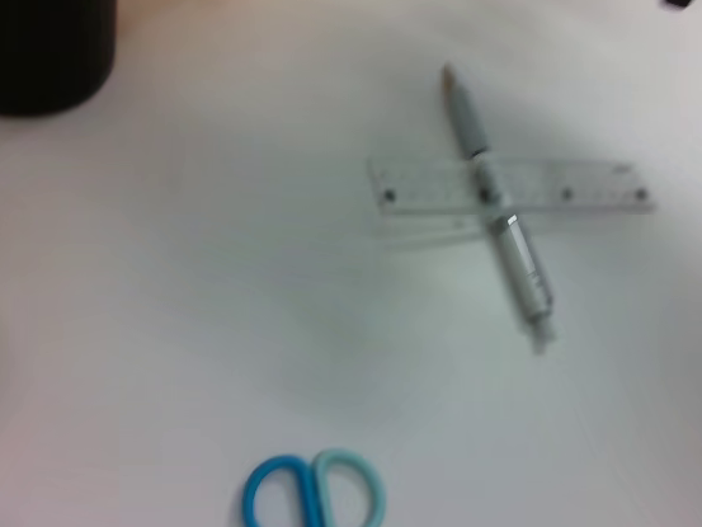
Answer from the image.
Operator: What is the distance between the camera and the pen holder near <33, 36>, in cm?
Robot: 28.4 centimetres
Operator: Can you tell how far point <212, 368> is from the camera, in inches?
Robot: 11.5 inches
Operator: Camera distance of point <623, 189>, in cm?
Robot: 39.8 centimetres
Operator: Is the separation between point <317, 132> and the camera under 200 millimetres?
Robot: no
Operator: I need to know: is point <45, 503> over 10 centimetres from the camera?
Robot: yes
